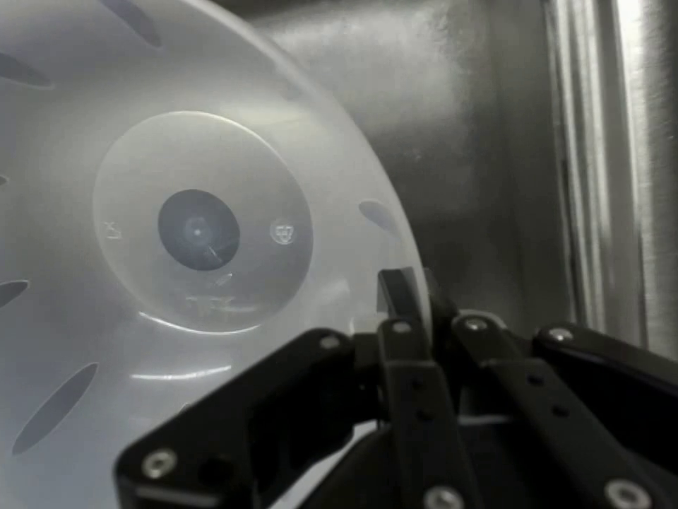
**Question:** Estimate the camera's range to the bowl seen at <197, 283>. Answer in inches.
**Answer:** 9.3 in

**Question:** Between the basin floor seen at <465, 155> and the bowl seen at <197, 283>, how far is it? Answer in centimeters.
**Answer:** 20.9 cm

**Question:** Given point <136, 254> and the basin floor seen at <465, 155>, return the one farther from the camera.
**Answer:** The basin floor seen at <465, 155>

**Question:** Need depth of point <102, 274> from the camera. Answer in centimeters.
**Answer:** 23.1 cm

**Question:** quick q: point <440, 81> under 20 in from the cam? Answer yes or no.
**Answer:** Yes

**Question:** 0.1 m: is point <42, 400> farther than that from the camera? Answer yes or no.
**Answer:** Yes

